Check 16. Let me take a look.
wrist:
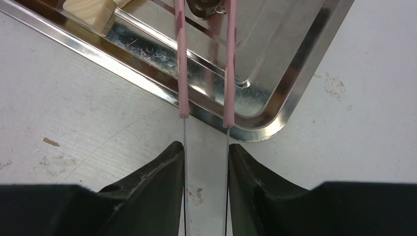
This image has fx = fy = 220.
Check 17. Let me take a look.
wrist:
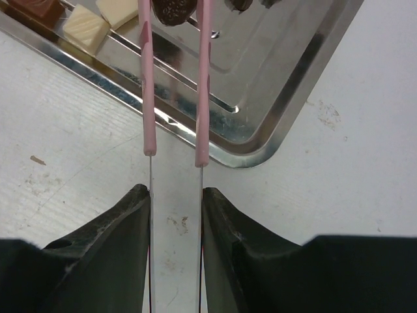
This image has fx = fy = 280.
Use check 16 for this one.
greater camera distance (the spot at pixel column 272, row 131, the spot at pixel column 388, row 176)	The spot at pixel column 388, row 176.
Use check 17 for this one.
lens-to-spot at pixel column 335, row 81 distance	262 mm.
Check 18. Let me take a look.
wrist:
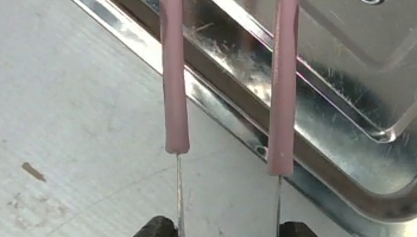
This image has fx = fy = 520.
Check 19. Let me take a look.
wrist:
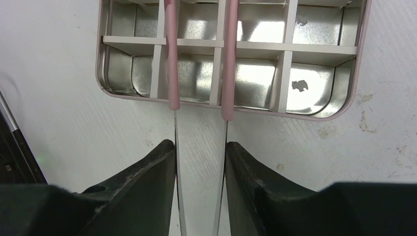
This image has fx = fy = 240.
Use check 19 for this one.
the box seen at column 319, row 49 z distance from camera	148 mm.
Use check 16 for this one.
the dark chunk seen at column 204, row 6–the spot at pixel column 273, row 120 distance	109 mm.
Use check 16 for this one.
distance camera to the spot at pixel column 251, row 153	200 mm.
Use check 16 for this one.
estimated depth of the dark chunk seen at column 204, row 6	178 mm.
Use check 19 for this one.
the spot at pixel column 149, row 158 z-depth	107 mm.
